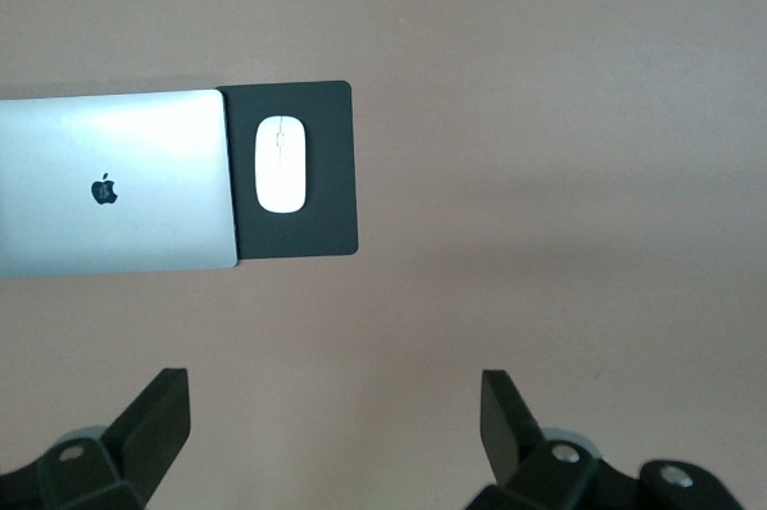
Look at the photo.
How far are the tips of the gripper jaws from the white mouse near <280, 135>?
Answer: Around 44.6cm to the white mouse near <280, 135>.
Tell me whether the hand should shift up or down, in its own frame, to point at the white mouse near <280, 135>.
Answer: Shift up.
